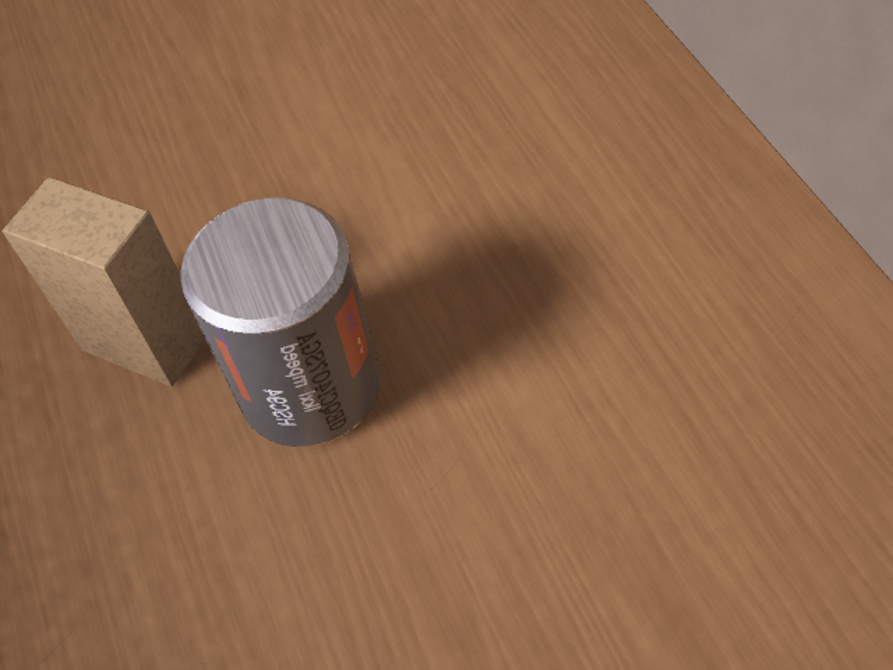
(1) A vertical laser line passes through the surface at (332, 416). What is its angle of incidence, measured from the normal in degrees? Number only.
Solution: 90
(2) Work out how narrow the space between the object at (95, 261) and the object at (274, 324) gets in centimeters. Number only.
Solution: 3.0
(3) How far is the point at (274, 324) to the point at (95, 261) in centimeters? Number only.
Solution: 9.5
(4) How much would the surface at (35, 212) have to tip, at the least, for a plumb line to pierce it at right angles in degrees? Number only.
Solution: 0
